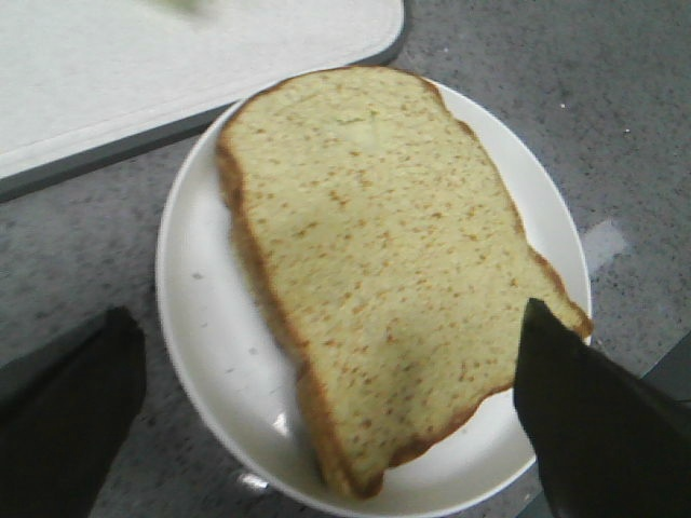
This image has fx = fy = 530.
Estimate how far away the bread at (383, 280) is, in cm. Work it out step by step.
Physical span ~ 13.7 cm
Edges: (267, 90), (468, 418)
Span in pixels = sqrt((468 - 267)**2 + (418 - 90)**2) = 385 px
Depth = focal length * physical span / span in pixels = 530 * 13.7 / 385 = 18.9 cm
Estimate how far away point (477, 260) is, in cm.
20.3
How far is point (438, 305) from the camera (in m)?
0.191
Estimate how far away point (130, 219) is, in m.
0.205
